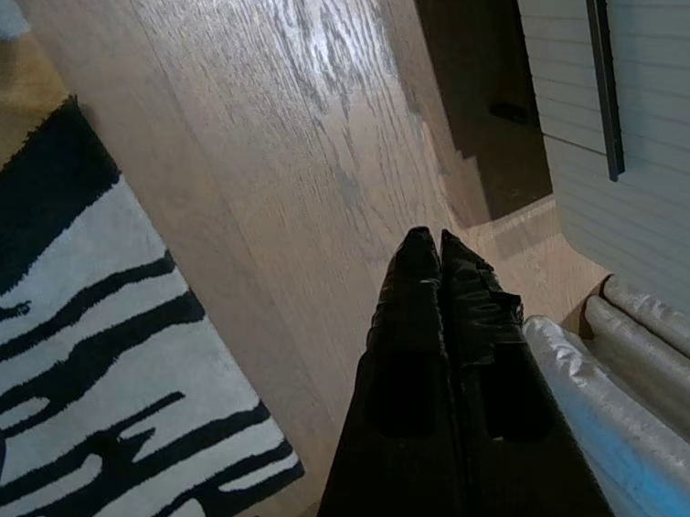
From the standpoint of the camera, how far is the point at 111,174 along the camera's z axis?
64.3cm

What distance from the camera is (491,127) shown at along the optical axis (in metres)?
0.76

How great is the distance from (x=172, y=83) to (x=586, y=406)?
0.65 m

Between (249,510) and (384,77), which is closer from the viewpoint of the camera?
(384,77)

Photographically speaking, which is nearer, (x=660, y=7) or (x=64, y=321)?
(x=660, y=7)

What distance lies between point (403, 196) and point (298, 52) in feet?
0.71

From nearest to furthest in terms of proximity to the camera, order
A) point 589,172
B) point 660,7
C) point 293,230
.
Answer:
point 660,7 → point 589,172 → point 293,230

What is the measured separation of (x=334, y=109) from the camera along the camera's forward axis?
691 mm

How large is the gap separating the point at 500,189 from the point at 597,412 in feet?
1.06

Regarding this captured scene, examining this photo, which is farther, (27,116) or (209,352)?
(209,352)

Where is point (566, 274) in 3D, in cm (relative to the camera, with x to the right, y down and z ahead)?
(33.9, 2.4, 88.3)

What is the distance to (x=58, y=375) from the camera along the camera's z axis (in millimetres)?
696

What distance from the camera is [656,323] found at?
0.81 meters

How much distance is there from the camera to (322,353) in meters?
0.80

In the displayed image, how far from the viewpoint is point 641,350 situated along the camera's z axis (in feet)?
2.63

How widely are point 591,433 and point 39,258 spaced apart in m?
0.71

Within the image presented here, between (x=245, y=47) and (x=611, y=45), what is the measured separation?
1.201 feet

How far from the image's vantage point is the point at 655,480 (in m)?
0.66

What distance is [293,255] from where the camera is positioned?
0.74 meters

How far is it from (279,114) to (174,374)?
0.34 metres

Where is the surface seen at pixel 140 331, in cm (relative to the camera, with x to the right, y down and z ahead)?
(-24.2, 8.7, 71.0)

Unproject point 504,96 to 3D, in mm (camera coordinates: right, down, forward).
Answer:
(202, -206, 747)

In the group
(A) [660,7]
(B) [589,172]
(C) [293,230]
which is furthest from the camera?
(C) [293,230]
